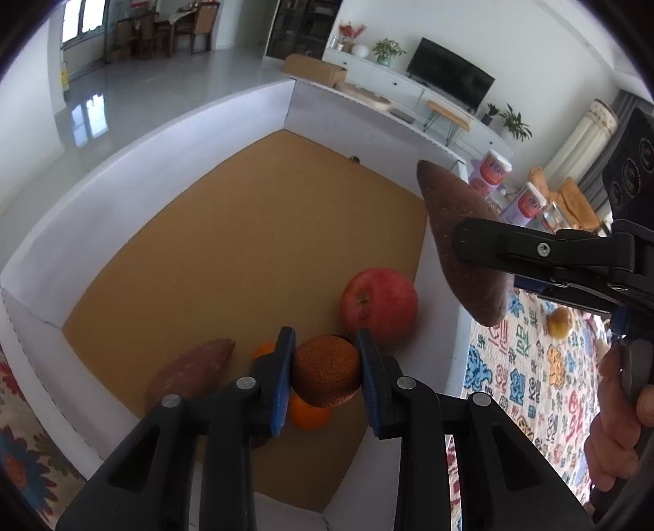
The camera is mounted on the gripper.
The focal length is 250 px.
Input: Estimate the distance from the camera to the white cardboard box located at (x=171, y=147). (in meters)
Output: 0.20 metres
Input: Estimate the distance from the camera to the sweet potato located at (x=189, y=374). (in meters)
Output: 0.14 metres
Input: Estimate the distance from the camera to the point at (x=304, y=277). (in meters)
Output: 0.25 metres
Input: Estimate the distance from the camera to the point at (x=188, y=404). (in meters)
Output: 0.07 metres
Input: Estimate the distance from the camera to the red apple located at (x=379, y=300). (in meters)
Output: 0.20 metres
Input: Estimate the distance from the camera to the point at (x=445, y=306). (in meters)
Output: 0.18 metres
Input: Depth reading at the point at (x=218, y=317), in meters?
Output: 0.21 metres
